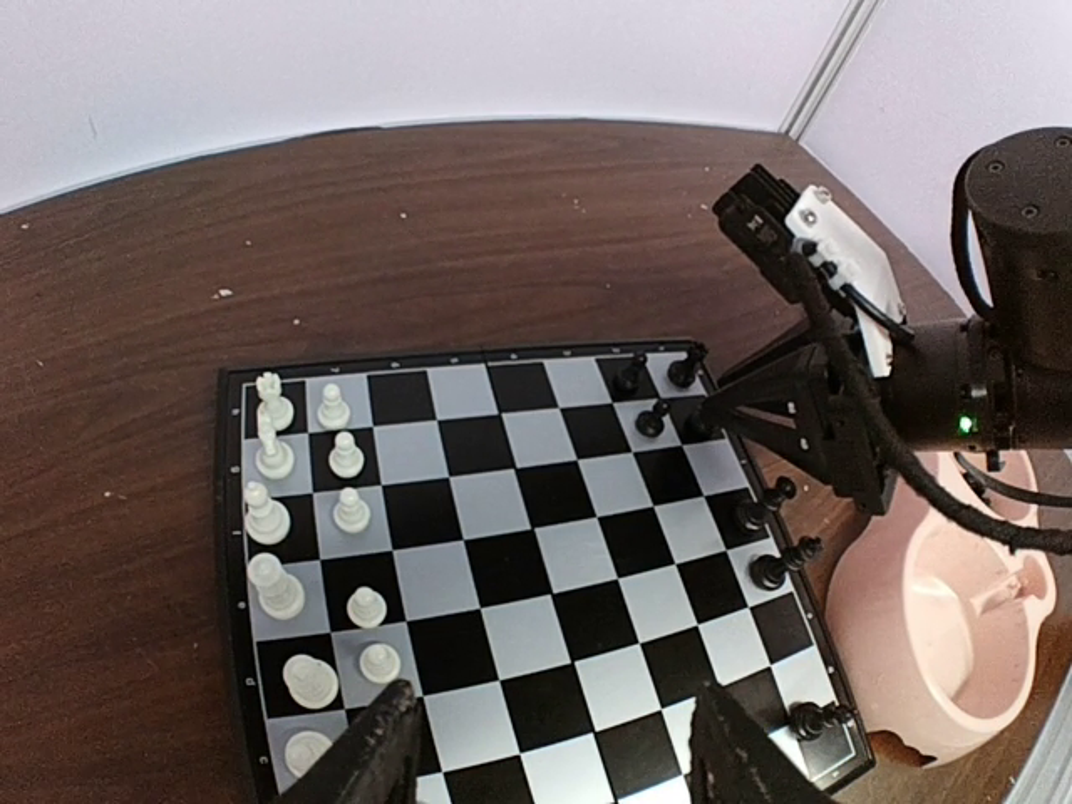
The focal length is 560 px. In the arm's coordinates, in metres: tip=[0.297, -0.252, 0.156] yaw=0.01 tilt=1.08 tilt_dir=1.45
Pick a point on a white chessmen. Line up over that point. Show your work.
White chessmen: pixel (280, 593)
Where the gripper would land: (473, 745)
Error right in the picture ≈ -0.081 m
Error up in the picture ≈ 0.046 m
Picture right, in the arm's axes = (cos(yaw), sin(yaw)) = (cos(0.01), sin(0.01)) = (1.000, 0.010)
Picture up, in the arm's axes = (-sin(yaw), cos(yaw)) = (-0.010, 1.000)
Move = error right × picture right + error up × picture up = -0.081 × (1.000, 0.010) + 0.046 × (-0.010, 1.000) = (-0.081, 0.045) m
Target = tip + move = (0.297, -0.252) + (-0.081, 0.045) = (0.216, -0.207) m
Length of the move = √((-0.081)² + 0.045²) = 0.093 m
Lined up already (within 0.02 m)? 0.093 ≥ 0.02, so no
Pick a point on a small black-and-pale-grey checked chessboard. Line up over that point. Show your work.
Small black-and-pale-grey checked chessboard: pixel (556, 556)
Where the gripper would land: (473, 745)
Error right in the picture ≈ 0.032 m
Error up in the picture ≈ 0.086 m
Picture right, in the arm's axes = (cos(yaw), sin(yaw)) = (cos(0.01), sin(0.01)) = (1.000, 0.010)
Picture up, in the arm's axes = (-sin(yaw), cos(yaw)) = (-0.010, 1.000)
Move = error right × picture right + error up × picture up = 0.032 × (1.000, 0.010) + 0.086 × (-0.010, 1.000) = (0.031, 0.086) m
Target = tip + move = (0.297, -0.252) + (0.031, 0.086) = (0.328, -0.166) m
Length of the move = √(0.031² + 0.086²) = 0.091 m
Lined up already (within 0.02 m)? 0.091 ≥ 0.02, so no
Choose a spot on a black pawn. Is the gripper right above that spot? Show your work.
Black pawn: pixel (682, 369)
Where the gripper would land: (473, 745)
Error right in the picture ≈ 0.104 m
Error up in the picture ≈ 0.205 m
Picture right, in the arm's axes = (cos(yaw), sin(yaw)) = (cos(0.01), sin(0.01)) = (1.000, 0.010)
Picture up, in the arm's axes = (-sin(yaw), cos(yaw)) = (-0.010, 1.000)
Move = error right × picture right + error up × picture up = 0.104 × (1.000, 0.010) + 0.205 × (-0.010, 1.000) = (0.102, 0.206) m
Target = tip + move = (0.297, -0.252) + (0.102, 0.206) = (0.399, -0.046) m
Length of the move = √(0.102² + 0.206²) = 0.230 m
Lined up (within 0.02 m)? 0.230 ≥ 0.02, so no
